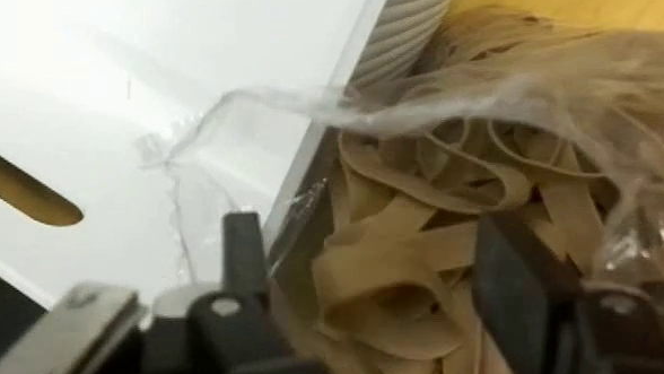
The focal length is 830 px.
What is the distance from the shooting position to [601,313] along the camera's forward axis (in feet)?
0.418

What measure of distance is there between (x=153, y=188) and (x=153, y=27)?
9.3 cm

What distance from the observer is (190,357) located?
123 millimetres

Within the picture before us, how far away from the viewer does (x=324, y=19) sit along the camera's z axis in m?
0.405

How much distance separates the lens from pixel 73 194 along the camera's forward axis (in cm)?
37.6

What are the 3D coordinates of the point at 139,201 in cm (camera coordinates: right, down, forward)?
(-9.3, 0.7, 39.3)

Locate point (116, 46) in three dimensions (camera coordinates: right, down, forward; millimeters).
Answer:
(-120, -78, 451)

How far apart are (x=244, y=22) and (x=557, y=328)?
0.312 meters

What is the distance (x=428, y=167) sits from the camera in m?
0.242

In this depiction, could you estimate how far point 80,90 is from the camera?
0.458 meters

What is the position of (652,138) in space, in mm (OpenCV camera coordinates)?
(73, -11, 202)

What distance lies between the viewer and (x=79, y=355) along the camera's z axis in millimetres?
109

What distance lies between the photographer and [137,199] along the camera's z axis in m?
0.394

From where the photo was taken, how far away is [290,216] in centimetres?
26.0
